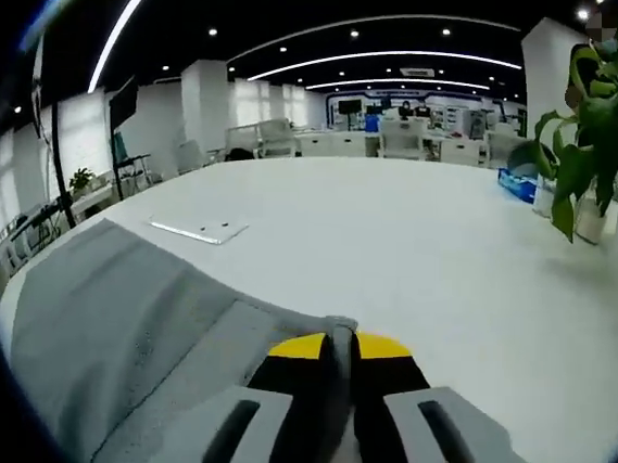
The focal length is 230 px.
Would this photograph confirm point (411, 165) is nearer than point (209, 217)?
No

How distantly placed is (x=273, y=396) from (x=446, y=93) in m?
6.966

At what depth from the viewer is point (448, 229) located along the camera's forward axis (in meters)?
0.224

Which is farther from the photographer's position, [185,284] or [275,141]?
[275,141]

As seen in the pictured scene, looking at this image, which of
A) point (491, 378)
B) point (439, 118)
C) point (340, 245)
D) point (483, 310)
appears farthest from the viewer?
point (439, 118)

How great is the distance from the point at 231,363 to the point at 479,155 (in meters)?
2.440

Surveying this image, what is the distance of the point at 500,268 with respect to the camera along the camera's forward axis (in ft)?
0.487

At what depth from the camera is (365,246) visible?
0.213 meters

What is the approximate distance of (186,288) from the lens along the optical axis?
0.178 m

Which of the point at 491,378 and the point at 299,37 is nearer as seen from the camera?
the point at 491,378

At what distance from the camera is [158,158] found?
3918 mm

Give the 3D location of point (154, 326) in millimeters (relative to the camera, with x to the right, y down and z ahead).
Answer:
(-120, 71, 136)

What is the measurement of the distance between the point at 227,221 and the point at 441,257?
269 mm

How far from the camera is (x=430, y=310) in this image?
12.8cm

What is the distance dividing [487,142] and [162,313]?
2.538 metres

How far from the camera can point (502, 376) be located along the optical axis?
6.9cm

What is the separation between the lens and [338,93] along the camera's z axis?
223.63 inches

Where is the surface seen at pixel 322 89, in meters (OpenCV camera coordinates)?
(0.280, -4.129, 5.772)

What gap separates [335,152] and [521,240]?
248.1 centimetres

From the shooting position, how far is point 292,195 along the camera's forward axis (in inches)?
15.30

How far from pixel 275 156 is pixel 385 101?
12.431ft

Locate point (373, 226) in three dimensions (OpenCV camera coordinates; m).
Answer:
(0.072, -0.006, 0.251)

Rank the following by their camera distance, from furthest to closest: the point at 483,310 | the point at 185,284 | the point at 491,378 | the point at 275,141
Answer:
the point at 275,141 → the point at 185,284 → the point at 483,310 → the point at 491,378
